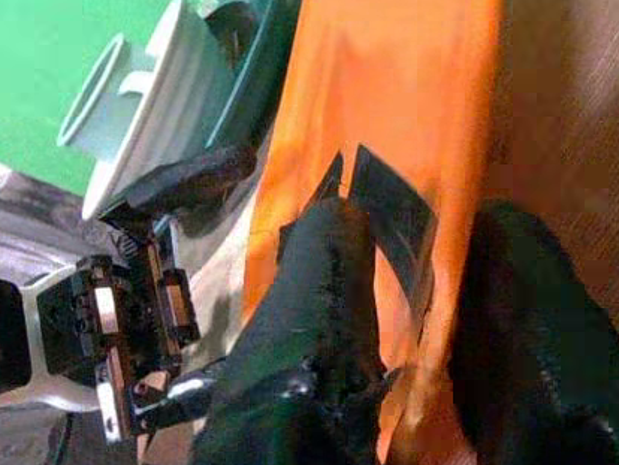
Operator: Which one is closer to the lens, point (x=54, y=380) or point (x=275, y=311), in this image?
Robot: point (x=275, y=311)
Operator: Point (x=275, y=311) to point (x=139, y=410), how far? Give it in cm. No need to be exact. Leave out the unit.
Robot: 19
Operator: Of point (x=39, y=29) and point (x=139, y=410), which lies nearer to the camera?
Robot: point (x=139, y=410)
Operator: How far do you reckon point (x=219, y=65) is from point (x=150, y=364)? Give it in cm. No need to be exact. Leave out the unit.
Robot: 20
